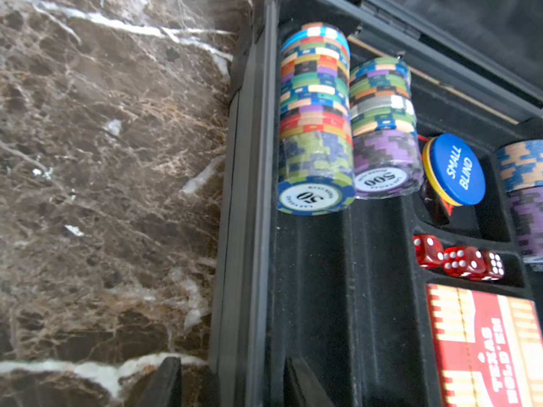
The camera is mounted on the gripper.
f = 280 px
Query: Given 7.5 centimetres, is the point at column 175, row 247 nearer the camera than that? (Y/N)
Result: N.
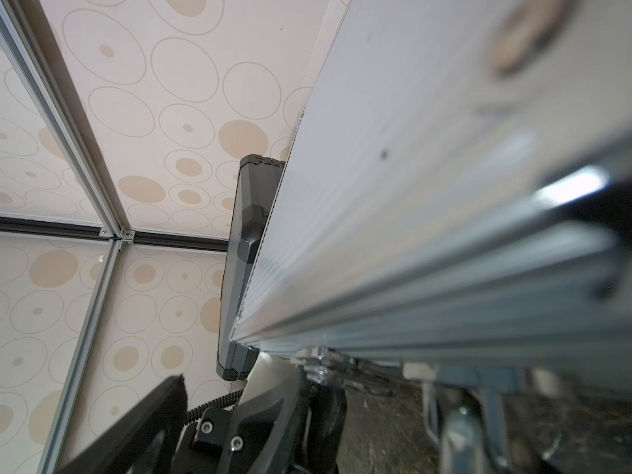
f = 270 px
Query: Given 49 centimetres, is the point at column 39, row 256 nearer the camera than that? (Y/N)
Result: N.
